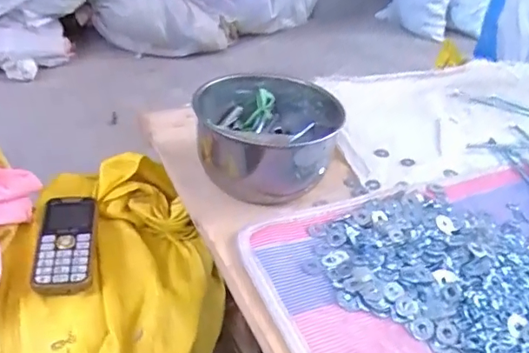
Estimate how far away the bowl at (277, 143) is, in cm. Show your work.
Edge pixels: (194, 113), (345, 113)
Actual span parallel to the image plane ≈ 18.0 cm
Apparent span = 345 − 194 = 151 px
Focal length ≈ 500 px
Distance = focal length × actual span ÷ apparent span = 500 × 18.0 ÷ 151 = 59.6 cm
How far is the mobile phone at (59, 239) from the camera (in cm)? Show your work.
Edge pixels: (68, 197), (59, 294)
Actual span parallel to the image plane ≈ 10.4 cm
Apparent span = √((68 − 59)² + (294 − 197)²) = 97 px
Distance = focal length × actual span ÷ apparent span = 500 × 10.4 ÷ 97 = 53.6 cm
